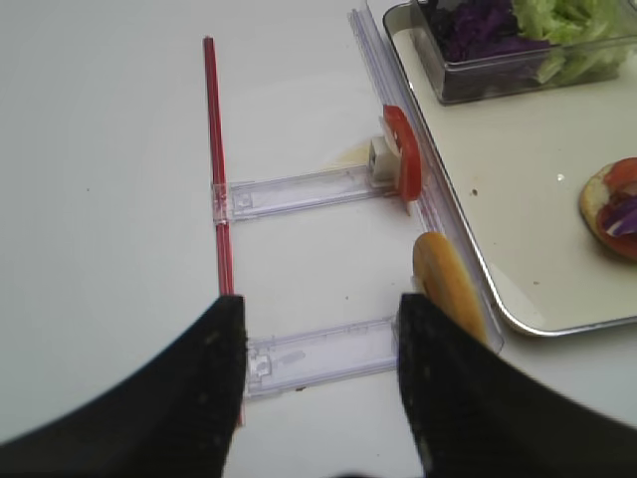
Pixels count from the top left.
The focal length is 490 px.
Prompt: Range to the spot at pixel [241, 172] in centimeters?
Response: 42.8

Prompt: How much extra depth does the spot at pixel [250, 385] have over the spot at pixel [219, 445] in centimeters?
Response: 23.0

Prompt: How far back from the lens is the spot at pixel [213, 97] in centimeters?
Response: 48.1

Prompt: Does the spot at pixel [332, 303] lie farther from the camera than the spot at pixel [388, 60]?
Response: No.

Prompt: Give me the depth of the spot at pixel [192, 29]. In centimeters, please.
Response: 54.4

